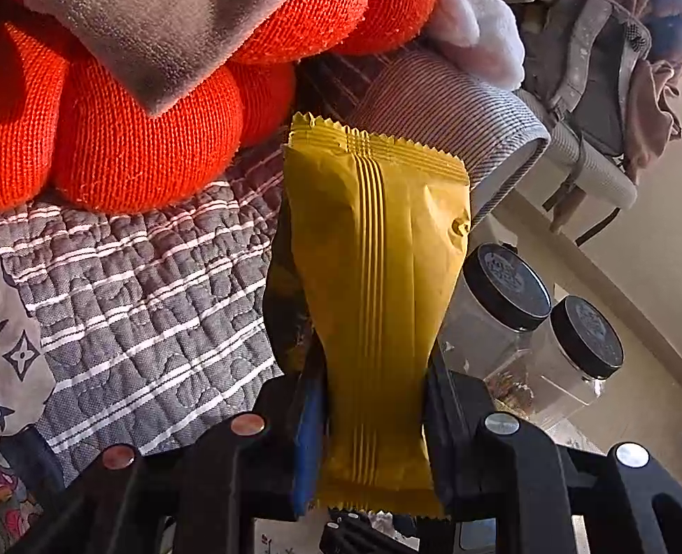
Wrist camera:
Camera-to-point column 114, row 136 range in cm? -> ~18.2 cm
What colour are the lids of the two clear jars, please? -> The lids of the two jars are black.
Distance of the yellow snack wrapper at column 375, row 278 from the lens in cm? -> ~9.5 cm
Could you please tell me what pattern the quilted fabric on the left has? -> White stripes on grey
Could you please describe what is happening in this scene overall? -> A black gripper is holding a sealed, shiny packet with crimped ends. Behind it are a striped quilted cloth, a plump knitted item, and two clear jars with dark lids. A grey bag or harness with straps is near a pale wall in the upper right.
